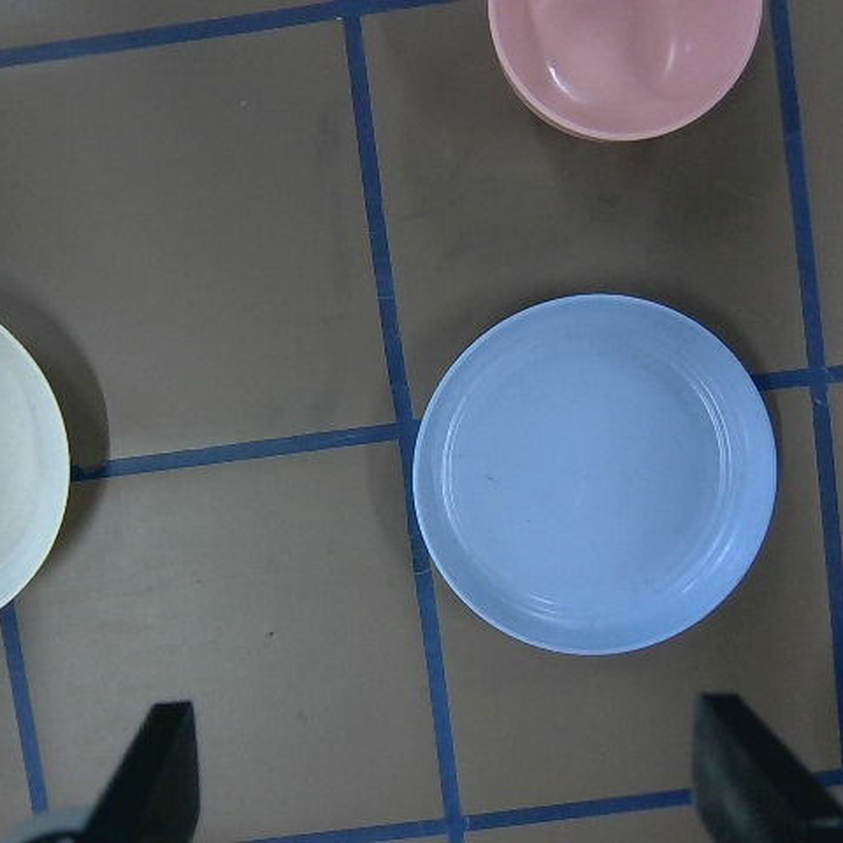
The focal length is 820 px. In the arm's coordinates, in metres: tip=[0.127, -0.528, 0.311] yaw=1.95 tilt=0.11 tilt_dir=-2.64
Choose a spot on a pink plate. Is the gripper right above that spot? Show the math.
Pink plate: at (608, 69)
Going straight down, the gripper lands at: (410, 518)
Gap right in the image ~ 0.116 m
Gap up in the image ~ 0.249 m
Image right, in the arm's axes = (cos(yaw), sin(yaw)) = (cos(1.95), sin(1.95)) = (-0.370, 0.929)
Image up, in the arm's axes = (-sin(yaw), cos(yaw)) = (-0.929, -0.370)
Move = gap right * image right + gap up * image up = 0.116 * (-0.370, 0.929) + 0.249 * (-0.929, -0.370) = (-0.274, 0.016) m
Goal = tip + move = (0.127, -0.528) + (-0.274, 0.016) = (-0.147, -0.512) m
Distance to move = sqrt((-0.274)**2 + 0.016**2) = 0.274 m
Lined up (within 0.02 m)? 0.274 >= 0.02, so no
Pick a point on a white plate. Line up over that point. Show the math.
White plate: at (596, 461)
Going straight down, the gripper lands at: (410, 518)
Gap right in the image ~ 0.108 m
Gap up in the image ~ 0.030 m
Image right, in the arm's axes = (cos(yaw), sin(yaw)) = (cos(1.95), sin(1.95)) = (-0.370, 0.929)
Image up, in the arm's axes = (-sin(yaw), cos(yaw)) = (-0.929, -0.370)
Move = gap right * image right + gap up * image up = 0.108 * (-0.370, 0.929) + 0.030 * (-0.929, -0.370) = (-0.068, 0.089) m
Goal = tip + move = (0.127, -0.528) + (-0.068, 0.089) = (0.059, -0.439) m
Distance to move = sqrt((-0.068)**2 + 0.089**2) = 0.112 m
Lined up before the move (within 0.02 m)? 0.112 >= 0.02, so no
